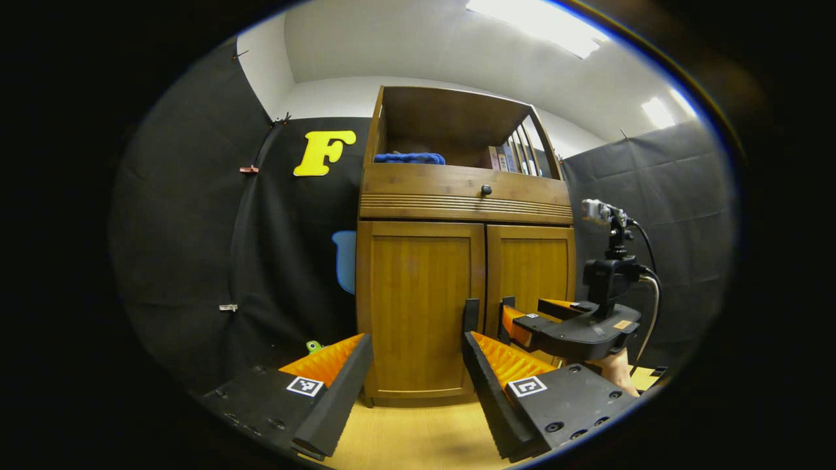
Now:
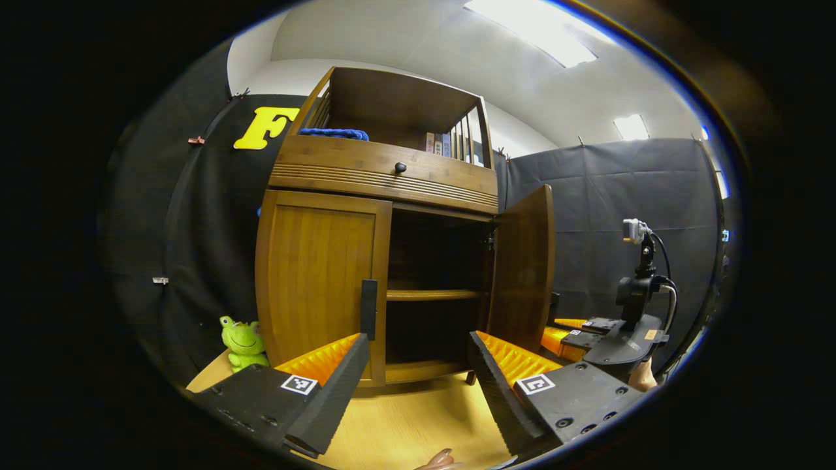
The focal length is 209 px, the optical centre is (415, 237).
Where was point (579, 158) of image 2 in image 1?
[627, 152]
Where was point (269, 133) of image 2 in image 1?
[328, 158]
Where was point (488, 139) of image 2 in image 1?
[550, 147]
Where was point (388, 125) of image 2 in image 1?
[447, 141]
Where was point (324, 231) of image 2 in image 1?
[425, 257]
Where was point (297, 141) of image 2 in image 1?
[378, 170]
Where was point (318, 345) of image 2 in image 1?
[417, 363]
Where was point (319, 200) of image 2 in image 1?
[416, 228]
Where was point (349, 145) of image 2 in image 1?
[431, 171]
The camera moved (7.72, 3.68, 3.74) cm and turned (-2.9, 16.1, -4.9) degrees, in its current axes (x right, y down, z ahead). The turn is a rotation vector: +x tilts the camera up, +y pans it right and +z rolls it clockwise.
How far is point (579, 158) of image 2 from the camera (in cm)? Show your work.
Same point in image 1: (627, 152)
Lens distortion: too large to triangulate
Depth ≈ 92.1 cm
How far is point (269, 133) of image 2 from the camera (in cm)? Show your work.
Same point in image 1: (328, 158)
Lens distortion: too large to triangulate
Depth ≈ 70.7 cm
